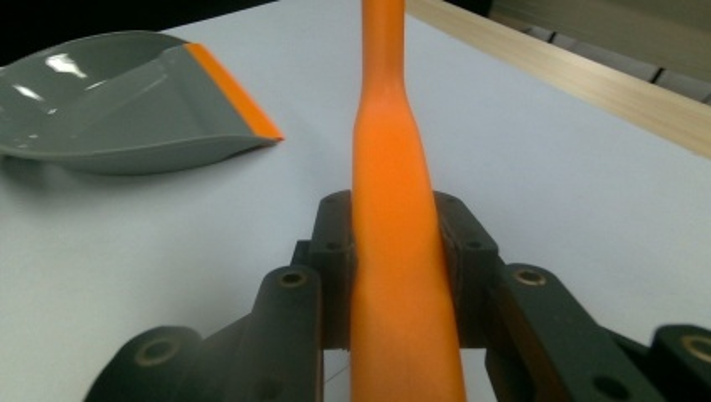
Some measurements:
> From where this photo was taken, how far away is the point at x=336, y=62? Give it in mm. Roughly is fine.
304 mm
> Tell me the distance between the camera and the point at x=146, y=91. Give it in mm. Roughly is fine.
281 mm
> Is the camera more than 100 mm away from the point at x=339, y=290? (Y/N)
N
> How distant is the point at x=336, y=62 from the point at x=146, y=91? Give it in mm. Roughly is fine.
151 mm
> Along the viewing direction, how far away is the point at x=312, y=243? Give it in mm. Roughly is fine.
79 mm
> Pick the nearer of the point at x=207, y=307 and the point at x=126, y=196.
the point at x=207, y=307
> Estimate how far from the lens the point at x=155, y=285 is. Give it in mm. Roughly is fine.
163 mm
> how far is the point at x=207, y=307 from the point at x=312, y=243 in real life
Give it in mm. Roughly is fine.
100 mm
